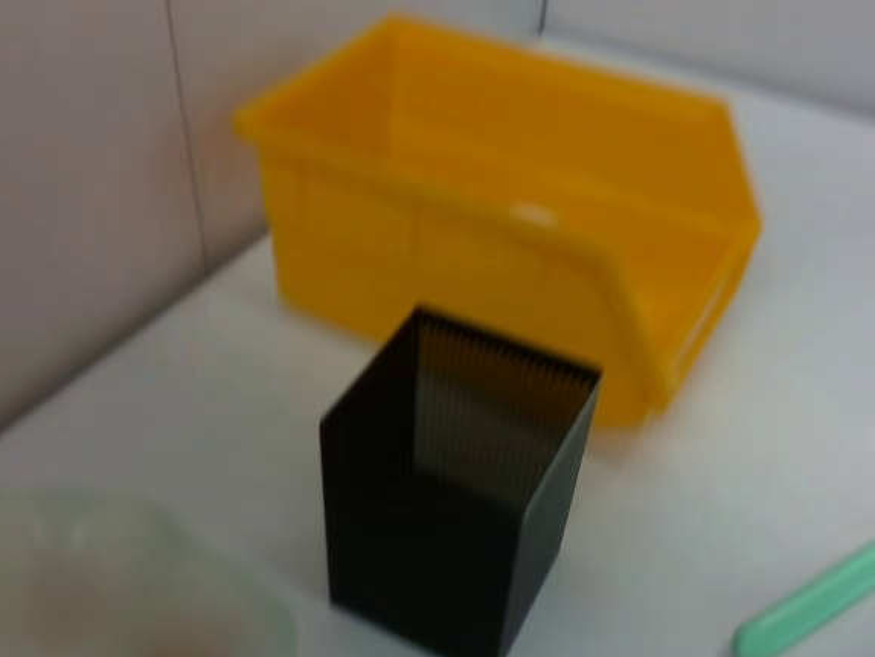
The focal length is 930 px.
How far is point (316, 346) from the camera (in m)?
0.48
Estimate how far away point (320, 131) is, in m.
0.46
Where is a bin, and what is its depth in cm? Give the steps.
Position in the image: (555, 201)
Edge pixels: (245, 107), (735, 290)
Apparent size = √((735 − 245)² + (290 − 107)²) = 523 px
Real size ≈ 25.0 cm
Distance = focal length × real size ÷ apparent size = 930 × 25.0 ÷ 523 = 44.5 cm
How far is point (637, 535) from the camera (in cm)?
39.3
